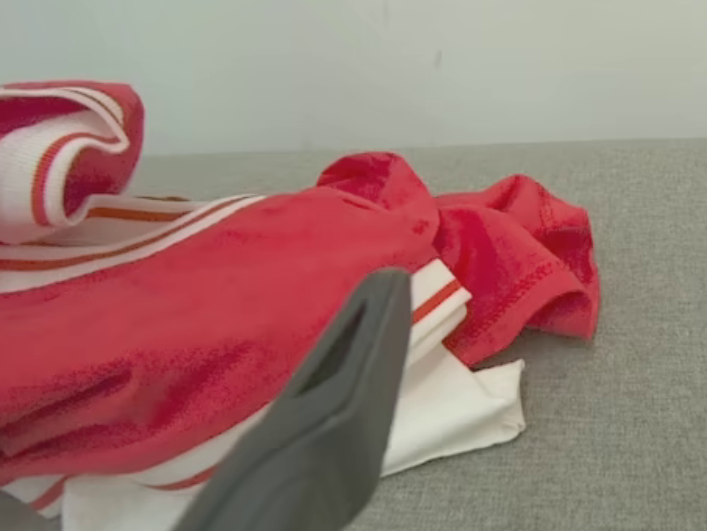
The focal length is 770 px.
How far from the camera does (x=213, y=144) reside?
2.203 ft

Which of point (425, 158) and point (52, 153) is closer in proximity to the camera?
point (52, 153)

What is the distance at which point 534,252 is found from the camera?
250 mm

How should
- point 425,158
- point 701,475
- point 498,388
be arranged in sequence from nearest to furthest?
point 701,475, point 498,388, point 425,158

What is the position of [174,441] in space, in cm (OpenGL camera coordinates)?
(-4.2, -4.4, -21.1)

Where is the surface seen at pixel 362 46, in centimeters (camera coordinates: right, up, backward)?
(0.8, 16.1, -58.3)

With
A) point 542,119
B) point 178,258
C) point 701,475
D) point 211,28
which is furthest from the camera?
point 211,28

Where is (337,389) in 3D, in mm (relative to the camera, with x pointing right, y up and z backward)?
(-2, -14, -92)

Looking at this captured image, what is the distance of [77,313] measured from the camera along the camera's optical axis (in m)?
0.229

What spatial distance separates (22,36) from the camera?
0.675 m

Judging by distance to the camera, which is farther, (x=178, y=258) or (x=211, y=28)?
(x=211, y=28)

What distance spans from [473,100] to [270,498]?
52.6 cm

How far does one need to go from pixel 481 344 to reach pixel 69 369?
11.1 centimetres

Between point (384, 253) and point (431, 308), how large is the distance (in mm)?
22

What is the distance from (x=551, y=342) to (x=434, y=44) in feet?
1.165

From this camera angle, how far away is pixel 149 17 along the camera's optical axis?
630mm

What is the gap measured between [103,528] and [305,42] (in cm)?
43.0

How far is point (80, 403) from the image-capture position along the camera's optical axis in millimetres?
213

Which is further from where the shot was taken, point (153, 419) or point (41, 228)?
point (41, 228)

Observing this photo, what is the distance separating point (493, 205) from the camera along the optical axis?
29.6cm

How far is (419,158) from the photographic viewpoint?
16.81 inches

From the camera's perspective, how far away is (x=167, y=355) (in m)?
0.209

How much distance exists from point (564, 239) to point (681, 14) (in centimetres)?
30.2
